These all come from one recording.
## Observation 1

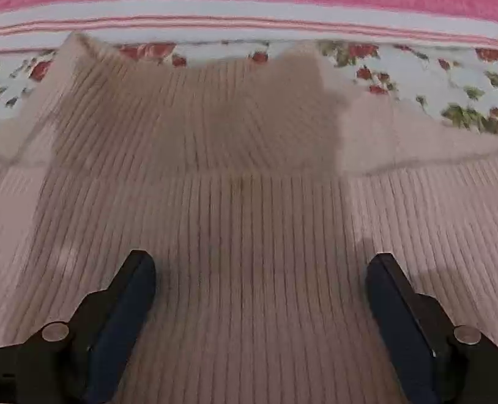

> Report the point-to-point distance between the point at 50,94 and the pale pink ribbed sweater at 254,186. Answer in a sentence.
They're about 4.3 in apart.
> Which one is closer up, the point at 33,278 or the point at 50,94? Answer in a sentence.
The point at 33,278 is the nearer one.
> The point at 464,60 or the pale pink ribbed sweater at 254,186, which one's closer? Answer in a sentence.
That would be the pale pink ribbed sweater at 254,186.
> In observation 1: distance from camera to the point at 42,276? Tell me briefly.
4.6 in, roughly.
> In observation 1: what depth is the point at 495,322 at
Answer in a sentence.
It's about 4.0 in away.
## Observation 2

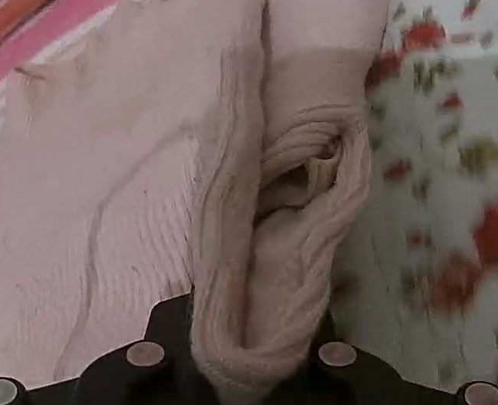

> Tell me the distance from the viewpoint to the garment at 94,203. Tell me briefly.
Looks like 7.3 in.
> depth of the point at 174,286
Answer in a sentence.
The camera is 6.1 in from the point at 174,286.
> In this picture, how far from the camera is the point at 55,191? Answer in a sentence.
I'd estimate 8.3 in.
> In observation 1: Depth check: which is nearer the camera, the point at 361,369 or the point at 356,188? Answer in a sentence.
The point at 361,369 is nearer the lens.
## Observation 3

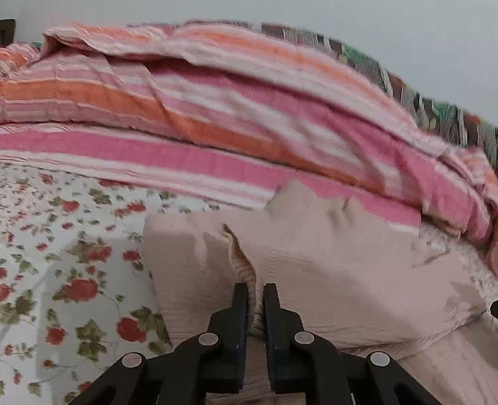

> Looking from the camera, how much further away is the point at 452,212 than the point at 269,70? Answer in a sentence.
I'd say 3.4 in.
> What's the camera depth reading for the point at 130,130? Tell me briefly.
Close to 13.7 in.
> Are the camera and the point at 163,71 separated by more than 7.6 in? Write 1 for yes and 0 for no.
1
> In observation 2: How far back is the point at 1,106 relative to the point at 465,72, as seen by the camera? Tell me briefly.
10.5 in.
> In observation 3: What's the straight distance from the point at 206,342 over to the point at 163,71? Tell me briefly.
13.6 in
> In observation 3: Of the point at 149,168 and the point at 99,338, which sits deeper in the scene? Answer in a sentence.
That would be the point at 149,168.
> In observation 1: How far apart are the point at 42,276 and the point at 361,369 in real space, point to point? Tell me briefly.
Straight line: 4.2 in.
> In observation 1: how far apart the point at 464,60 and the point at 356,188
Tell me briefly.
Around 4.9 in.
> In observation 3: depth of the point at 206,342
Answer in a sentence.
It's roughly 2.7 in from the lens.
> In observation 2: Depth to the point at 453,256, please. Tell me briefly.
Estimated at 4.7 in.
